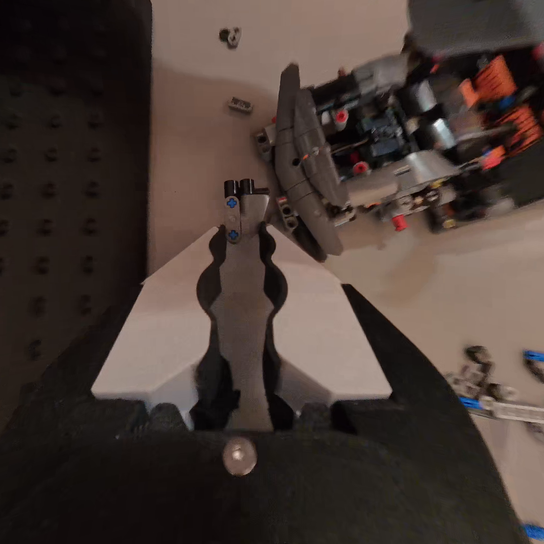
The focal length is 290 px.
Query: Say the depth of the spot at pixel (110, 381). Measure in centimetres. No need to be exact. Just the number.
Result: 6
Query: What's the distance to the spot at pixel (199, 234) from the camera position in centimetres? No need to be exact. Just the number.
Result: 18
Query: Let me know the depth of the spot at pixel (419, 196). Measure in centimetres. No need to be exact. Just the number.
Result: 17
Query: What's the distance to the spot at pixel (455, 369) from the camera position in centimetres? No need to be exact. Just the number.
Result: 19
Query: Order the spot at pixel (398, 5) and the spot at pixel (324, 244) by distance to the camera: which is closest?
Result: spot at pixel (324, 244)
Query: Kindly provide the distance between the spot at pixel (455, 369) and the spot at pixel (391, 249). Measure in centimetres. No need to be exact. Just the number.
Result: 8
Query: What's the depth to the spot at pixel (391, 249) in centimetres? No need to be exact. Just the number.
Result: 20
